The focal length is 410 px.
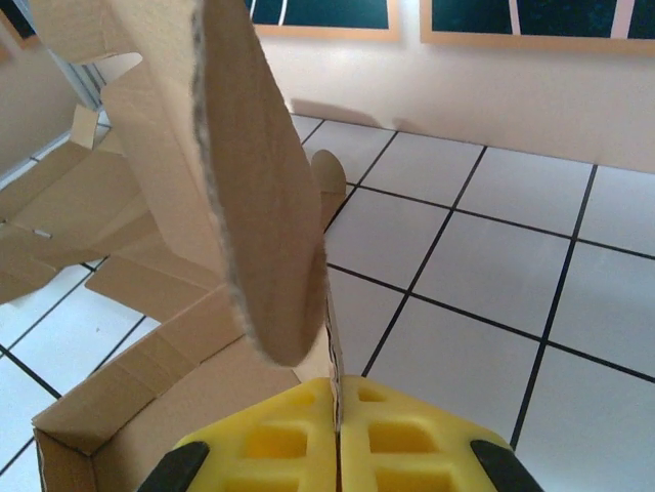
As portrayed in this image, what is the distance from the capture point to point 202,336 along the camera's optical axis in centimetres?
29.7

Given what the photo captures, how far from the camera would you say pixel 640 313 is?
274mm

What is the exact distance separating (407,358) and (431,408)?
0.220 meters

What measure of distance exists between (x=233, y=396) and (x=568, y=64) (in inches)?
14.44

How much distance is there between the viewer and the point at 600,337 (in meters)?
0.268

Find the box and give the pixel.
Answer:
[193, 164]

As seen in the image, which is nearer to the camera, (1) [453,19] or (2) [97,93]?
(1) [453,19]

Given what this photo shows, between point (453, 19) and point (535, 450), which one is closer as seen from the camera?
point (535, 450)

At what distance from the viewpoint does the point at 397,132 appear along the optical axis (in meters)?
0.461

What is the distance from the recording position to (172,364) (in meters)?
0.293

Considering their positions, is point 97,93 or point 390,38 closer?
point 390,38

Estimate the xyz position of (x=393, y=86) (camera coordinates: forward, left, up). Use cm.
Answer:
(42.4, -7.0, 17.2)

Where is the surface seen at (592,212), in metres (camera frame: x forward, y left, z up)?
(0.336, -0.222, 0.031)

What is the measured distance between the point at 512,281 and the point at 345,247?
0.140 metres

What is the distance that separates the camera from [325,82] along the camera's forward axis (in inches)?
18.37

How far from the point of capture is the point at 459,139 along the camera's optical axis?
1.404ft

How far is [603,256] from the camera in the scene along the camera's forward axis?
307mm

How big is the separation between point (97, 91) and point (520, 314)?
30.63 inches
